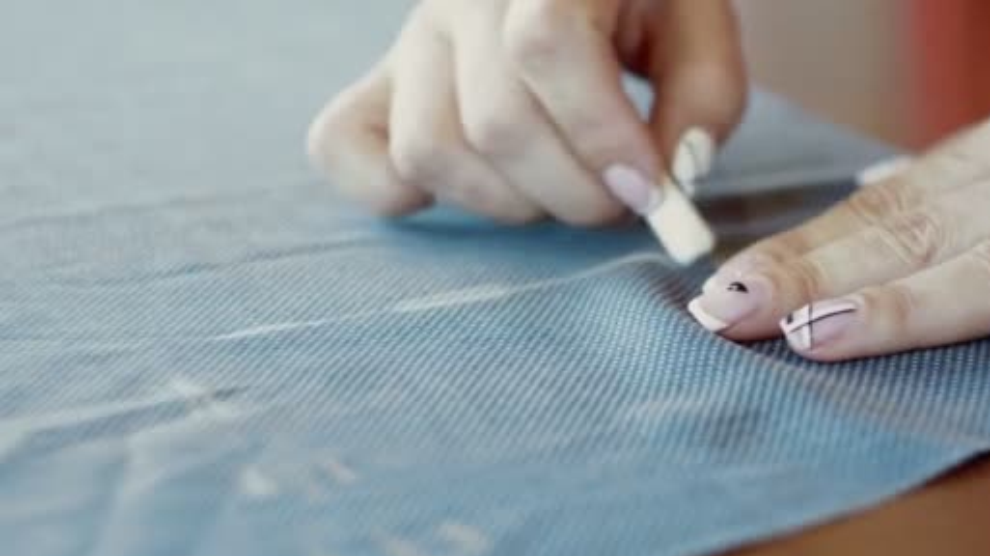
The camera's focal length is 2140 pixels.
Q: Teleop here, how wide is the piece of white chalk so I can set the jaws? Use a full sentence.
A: The piece of white chalk is roughly 11mm across.
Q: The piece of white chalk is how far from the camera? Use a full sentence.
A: The image puts the piece of white chalk at a depth of 490mm.
